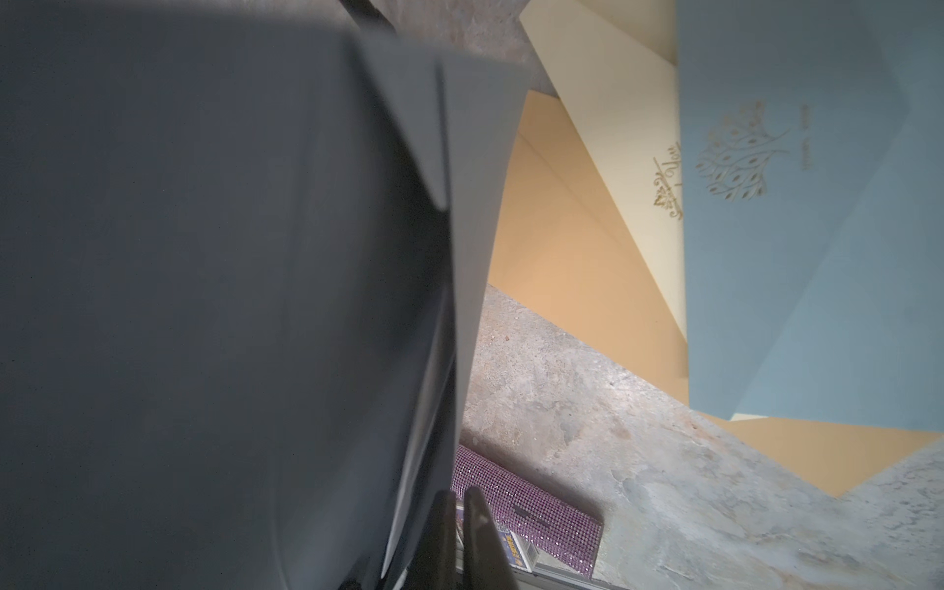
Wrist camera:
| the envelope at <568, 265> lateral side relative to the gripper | Right |
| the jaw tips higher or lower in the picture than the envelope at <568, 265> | Lower |
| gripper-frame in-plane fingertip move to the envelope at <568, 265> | Right 2.6 in; up 0.8 in |
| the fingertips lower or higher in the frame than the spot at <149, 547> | Higher |
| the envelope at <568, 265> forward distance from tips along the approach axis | 5.2 in |
